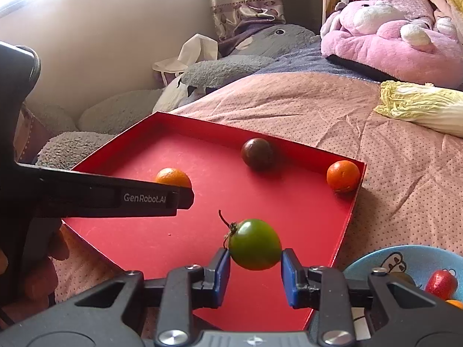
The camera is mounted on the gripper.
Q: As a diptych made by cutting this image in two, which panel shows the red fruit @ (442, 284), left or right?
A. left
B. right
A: B
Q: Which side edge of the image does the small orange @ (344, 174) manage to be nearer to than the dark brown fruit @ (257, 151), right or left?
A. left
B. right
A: B
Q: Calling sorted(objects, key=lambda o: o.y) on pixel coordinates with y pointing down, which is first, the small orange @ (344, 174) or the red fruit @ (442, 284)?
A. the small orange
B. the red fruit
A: A
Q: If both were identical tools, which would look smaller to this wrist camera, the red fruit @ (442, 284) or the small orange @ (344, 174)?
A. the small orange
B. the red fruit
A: A
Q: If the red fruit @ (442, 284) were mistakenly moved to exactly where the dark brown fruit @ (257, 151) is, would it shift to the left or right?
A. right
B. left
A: B
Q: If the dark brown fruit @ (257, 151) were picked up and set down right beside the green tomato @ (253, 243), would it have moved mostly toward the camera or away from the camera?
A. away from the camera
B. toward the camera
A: B
